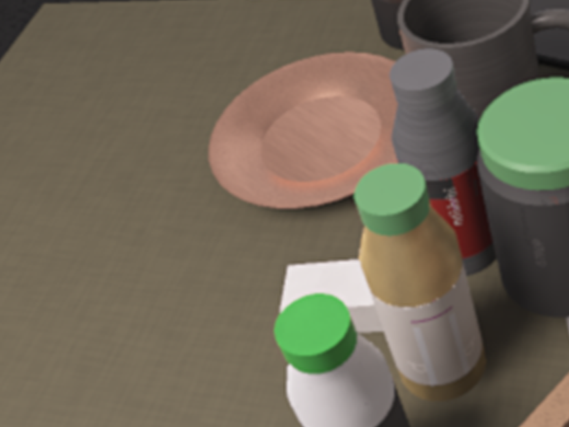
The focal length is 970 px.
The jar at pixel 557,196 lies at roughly 0.43 meters from the camera.
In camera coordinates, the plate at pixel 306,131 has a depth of 0.65 meters.
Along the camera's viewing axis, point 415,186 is 0.40 meters out.
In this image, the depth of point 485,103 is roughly 0.54 meters.
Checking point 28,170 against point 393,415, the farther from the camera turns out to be point 28,170.
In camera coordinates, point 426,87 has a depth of 0.45 meters.
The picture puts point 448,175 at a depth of 0.48 meters.
